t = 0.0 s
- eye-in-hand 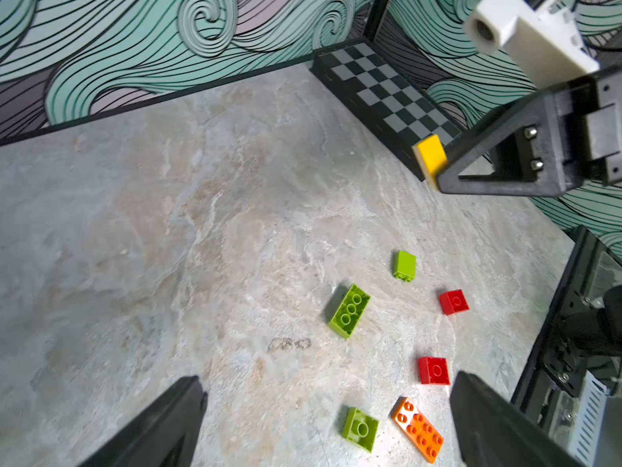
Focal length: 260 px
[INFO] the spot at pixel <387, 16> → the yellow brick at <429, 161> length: 27.3 in
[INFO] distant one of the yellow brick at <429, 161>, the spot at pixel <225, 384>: The spot at pixel <225, 384>
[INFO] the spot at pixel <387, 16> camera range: 27.6 in
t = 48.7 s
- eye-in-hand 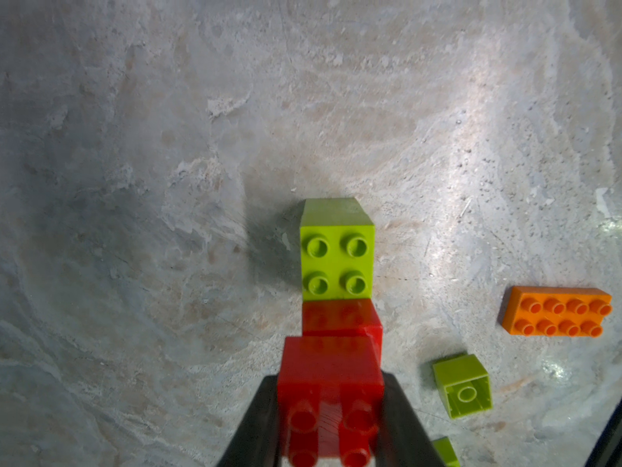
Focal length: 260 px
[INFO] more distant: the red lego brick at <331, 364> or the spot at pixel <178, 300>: The spot at pixel <178, 300>
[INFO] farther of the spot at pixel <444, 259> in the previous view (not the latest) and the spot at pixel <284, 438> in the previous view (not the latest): The spot at pixel <444, 259> in the previous view (not the latest)
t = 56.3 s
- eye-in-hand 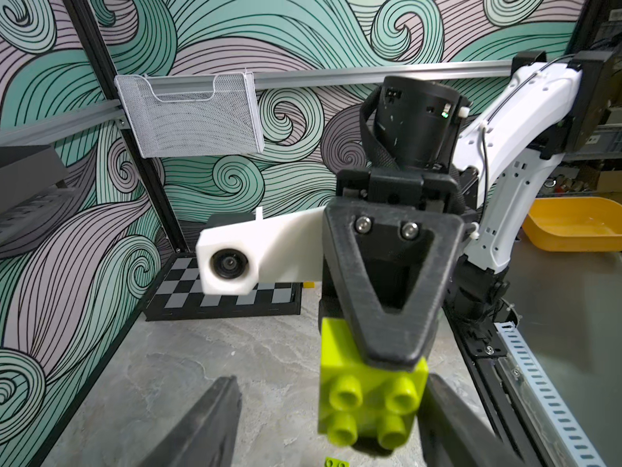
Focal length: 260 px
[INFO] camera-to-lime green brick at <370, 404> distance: 3.1 in
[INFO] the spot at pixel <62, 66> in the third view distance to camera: 20.9 in
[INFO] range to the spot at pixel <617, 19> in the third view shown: 19.2 in
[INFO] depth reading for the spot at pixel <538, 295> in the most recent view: 22.4 in
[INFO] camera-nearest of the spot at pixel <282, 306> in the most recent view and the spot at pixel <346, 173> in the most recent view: The spot at pixel <346, 173> in the most recent view
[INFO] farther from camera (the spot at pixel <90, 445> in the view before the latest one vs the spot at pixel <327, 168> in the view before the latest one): The spot at pixel <90, 445> in the view before the latest one
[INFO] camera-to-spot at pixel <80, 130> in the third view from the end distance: 16.2 in
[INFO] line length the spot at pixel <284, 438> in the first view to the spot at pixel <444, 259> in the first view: 14.1 in
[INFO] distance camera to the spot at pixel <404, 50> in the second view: 5.4 in
